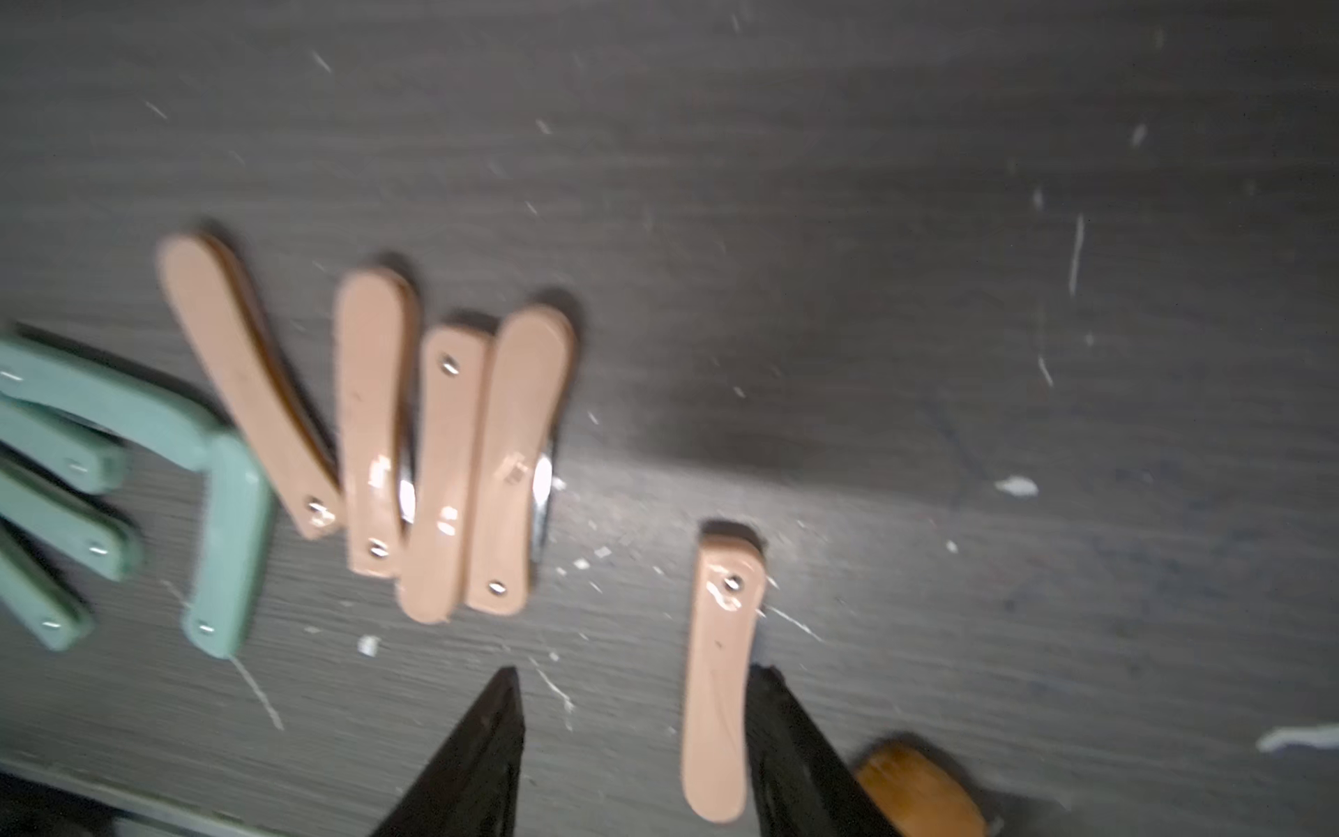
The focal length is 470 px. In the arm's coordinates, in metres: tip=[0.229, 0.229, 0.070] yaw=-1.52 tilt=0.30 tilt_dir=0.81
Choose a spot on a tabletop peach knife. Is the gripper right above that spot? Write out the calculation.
Tabletop peach knife: pixel (202, 277)
Going straight down, the gripper lands at: (690, 543)
Error right in the image ≈ -0.161 m
Error up in the image ≈ 0.077 m
Image right, in the arm's axes = (cos(yaw), sin(yaw)) = (cos(-1.52), sin(-1.52)) = (0.051, -0.999)
Image up, in the arm's axes = (-sin(yaw), cos(yaw)) = (0.999, 0.051)
Move = error right × image right + error up × image up = -0.161 × (0.051, -0.999) + 0.077 × (0.999, 0.051) = (0.069, 0.165) m
Target = tip + move = (0.229, 0.229) + (0.069, 0.165) = (0.298, 0.394) m
Distance to move = √(0.069² + 0.165²) = 0.179 m
Lined up (within 0.02 m)? 0.179 ≥ 0.02, so no
